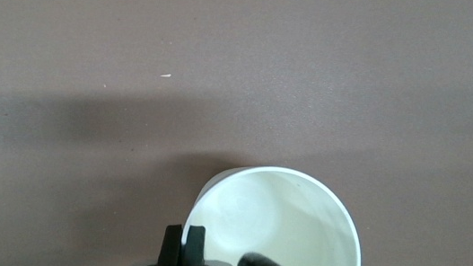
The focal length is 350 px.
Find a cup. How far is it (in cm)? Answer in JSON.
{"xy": [275, 212], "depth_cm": 20.4}
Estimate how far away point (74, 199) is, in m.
0.218
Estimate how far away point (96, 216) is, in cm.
21.8
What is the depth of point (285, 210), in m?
0.197
